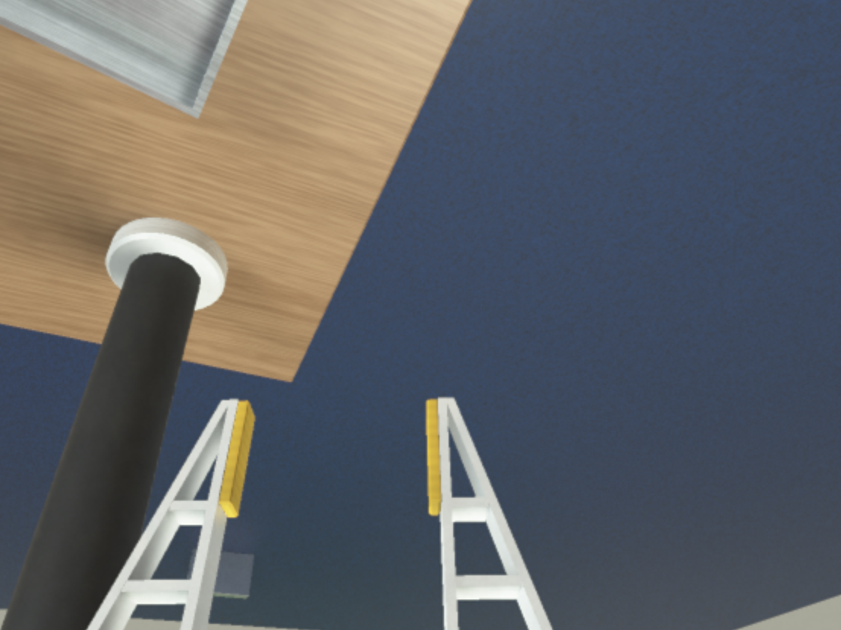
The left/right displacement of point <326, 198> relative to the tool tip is 5 centimeters to the left.
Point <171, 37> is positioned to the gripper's left.
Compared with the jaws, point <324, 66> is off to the left.
